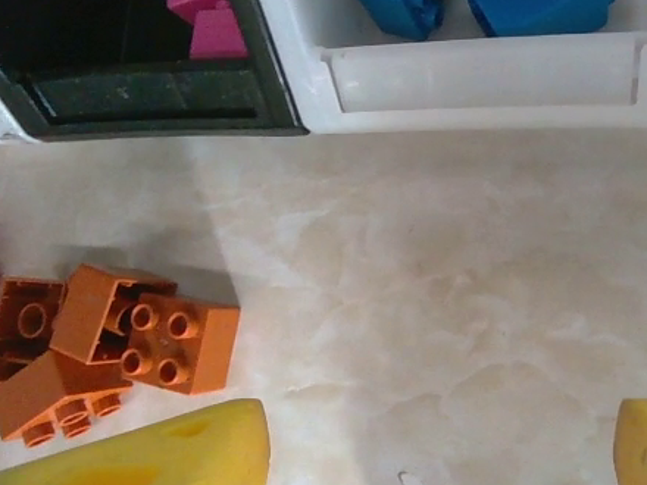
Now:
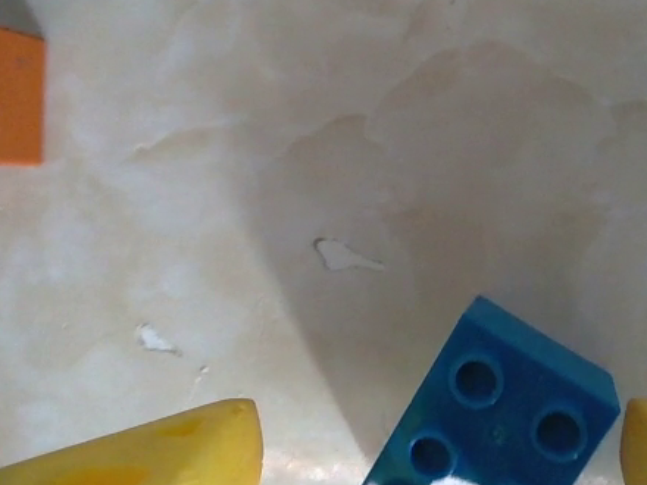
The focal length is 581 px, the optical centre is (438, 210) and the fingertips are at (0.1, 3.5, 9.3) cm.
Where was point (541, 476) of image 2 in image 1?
out of view
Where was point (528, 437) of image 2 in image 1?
out of view
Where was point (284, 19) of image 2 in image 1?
[396, 325]
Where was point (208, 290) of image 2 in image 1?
out of view
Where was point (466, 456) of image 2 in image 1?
out of view
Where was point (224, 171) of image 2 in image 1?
[345, 415]
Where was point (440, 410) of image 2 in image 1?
out of view
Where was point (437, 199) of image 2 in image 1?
[482, 458]
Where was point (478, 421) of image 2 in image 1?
out of view
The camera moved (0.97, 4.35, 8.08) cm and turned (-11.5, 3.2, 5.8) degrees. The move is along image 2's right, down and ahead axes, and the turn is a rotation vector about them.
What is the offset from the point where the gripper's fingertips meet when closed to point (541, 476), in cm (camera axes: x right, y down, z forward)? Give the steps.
Match in image 1: out of view, so can't triangulate
Estimated depth ≈ 9.9 cm
Right of the camera = (x - centre x) · depth / focal length = (541 - 438) · 9.9 / 581 = 1.8 cm
Down from the camera = (y - centre y) · depth / focal length = (476 - 210) · 9.9 / 581 = 4.5 cm
From the fingertips = (right, down, depth) - fingertips = (1.8, 4.5, 9.9) - (0.1, 3.5, 9.3) = (1.7, 1.0, 0.6) cm
If I closed now, would that point be between the fingertips? maybe
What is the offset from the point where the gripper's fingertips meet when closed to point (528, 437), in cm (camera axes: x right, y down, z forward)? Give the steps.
Match in image 1: out of view, so can't triangulate
Estimated depth ≈ 9.9 cm
Right of the camera = (x - centre x) · depth / focal length = (528 - 438) · 9.9 / 581 = 1.5 cm
Down from the camera = (y - centre y) · depth / focal length = (437 - 210) · 9.9 / 581 = 3.9 cm
From the fingertips = (right, down, depth) - fingertips = (1.5, 3.9, 9.9) - (0.1, 3.5, 9.3) = (1.4, 0.4, 0.6) cm
If I closed now, would that point be between the fingertips? yes
